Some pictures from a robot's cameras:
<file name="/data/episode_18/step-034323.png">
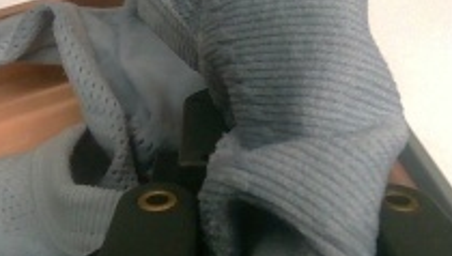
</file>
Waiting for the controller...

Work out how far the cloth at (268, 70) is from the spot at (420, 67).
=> 24.8 cm
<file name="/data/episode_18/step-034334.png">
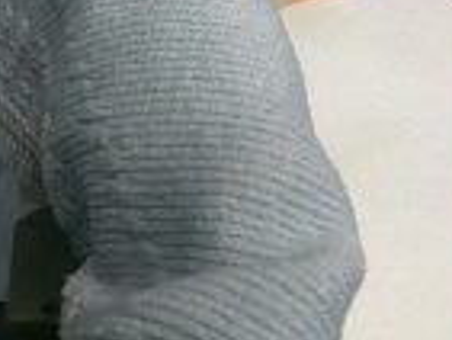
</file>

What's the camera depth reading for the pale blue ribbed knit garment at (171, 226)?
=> 7.5 cm
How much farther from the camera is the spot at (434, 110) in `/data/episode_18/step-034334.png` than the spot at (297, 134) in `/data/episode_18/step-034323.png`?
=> 49.1 cm
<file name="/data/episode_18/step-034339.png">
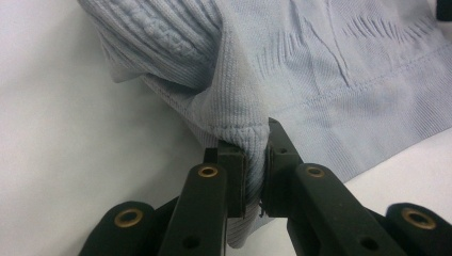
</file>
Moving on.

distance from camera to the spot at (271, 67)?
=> 16.0 cm
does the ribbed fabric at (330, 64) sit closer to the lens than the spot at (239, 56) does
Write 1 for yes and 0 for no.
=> 0
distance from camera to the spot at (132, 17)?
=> 8.1 cm
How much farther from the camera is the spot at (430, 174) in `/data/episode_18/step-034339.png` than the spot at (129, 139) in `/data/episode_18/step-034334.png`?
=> 8.1 cm
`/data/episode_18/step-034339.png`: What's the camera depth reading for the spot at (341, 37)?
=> 18.0 cm
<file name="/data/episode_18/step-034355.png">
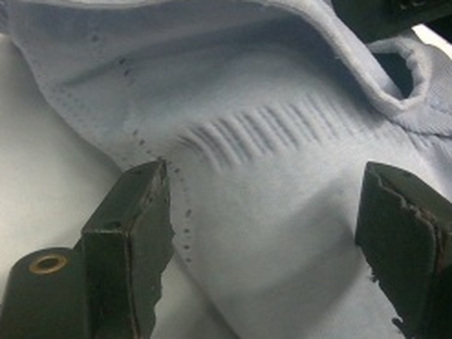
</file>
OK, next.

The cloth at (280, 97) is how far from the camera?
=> 12.0 cm
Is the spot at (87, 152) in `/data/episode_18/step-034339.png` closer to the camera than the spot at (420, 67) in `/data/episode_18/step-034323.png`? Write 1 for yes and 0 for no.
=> 1
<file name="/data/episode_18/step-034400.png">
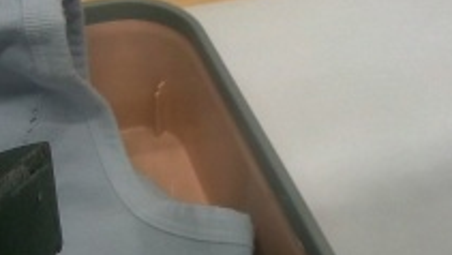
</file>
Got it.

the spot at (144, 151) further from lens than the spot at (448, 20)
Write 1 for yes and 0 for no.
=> 0
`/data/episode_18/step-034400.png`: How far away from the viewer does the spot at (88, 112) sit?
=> 22.2 cm
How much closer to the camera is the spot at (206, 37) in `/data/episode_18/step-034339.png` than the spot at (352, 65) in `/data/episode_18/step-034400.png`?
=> 26.0 cm
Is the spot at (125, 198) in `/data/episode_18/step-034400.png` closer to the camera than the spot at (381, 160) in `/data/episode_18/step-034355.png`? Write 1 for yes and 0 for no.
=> 0
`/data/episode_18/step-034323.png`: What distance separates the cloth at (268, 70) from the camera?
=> 7.7 cm
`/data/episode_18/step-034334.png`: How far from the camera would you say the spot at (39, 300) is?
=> 8.3 cm
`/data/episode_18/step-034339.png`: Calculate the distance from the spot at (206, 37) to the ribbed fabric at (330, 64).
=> 11.5 cm
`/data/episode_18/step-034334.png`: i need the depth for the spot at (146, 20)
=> 8.3 cm
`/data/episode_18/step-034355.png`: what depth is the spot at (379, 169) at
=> 9.5 cm
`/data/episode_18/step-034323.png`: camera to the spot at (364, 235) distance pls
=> 6.8 cm
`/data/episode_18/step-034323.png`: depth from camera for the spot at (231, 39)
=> 8.0 cm
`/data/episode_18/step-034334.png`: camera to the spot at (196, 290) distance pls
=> 7.1 cm
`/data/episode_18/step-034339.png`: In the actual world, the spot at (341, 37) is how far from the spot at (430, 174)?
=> 11.6 cm
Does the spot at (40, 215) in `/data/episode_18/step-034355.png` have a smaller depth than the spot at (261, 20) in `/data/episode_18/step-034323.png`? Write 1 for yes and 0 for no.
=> 0
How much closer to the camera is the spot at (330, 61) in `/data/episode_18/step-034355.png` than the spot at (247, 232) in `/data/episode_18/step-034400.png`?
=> 5.4 cm
